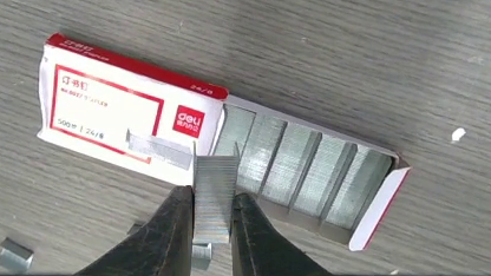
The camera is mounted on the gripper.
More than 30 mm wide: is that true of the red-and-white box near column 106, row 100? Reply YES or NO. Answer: YES
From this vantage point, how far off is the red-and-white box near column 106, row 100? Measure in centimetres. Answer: Roughly 16.8 cm from the viewpoint.
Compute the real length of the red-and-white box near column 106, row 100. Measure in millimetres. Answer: close to 68 mm
